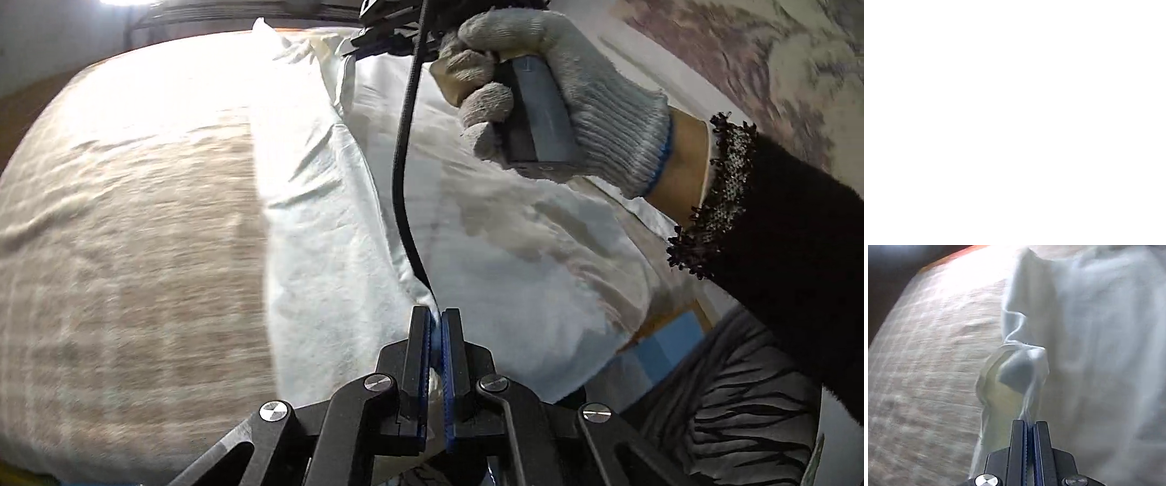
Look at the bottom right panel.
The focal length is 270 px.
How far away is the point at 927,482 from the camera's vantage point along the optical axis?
25.8 cm

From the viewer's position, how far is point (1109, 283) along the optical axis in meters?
0.258

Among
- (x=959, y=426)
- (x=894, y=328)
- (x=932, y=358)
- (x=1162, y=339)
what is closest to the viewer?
(x=1162, y=339)

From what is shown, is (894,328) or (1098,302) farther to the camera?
(894,328)

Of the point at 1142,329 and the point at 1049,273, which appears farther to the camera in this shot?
the point at 1049,273

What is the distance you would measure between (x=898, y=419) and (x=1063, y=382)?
0.233 metres

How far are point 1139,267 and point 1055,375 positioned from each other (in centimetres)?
14.2

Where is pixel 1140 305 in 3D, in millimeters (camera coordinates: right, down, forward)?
(113, -54, 227)

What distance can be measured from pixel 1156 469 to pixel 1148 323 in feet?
0.410

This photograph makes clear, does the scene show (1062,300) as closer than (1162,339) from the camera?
No

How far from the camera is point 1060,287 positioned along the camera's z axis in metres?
0.294

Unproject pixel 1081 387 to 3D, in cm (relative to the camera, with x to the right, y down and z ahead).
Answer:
(5.4, 1.9, 22.4)

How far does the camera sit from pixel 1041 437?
0.344ft

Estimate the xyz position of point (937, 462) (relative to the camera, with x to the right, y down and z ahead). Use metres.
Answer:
(-0.084, 0.102, 0.266)

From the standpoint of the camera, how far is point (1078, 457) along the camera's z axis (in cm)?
19.2

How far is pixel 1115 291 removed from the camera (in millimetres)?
248

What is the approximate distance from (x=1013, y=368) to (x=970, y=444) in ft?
0.397

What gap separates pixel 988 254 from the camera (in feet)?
1.473

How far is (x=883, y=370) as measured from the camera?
1.413 feet

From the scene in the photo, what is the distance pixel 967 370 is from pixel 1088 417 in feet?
0.534

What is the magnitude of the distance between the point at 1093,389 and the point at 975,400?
126 millimetres

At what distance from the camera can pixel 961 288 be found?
0.433m

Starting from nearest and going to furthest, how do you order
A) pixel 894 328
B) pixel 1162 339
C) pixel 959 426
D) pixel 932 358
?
pixel 1162 339, pixel 959 426, pixel 932 358, pixel 894 328
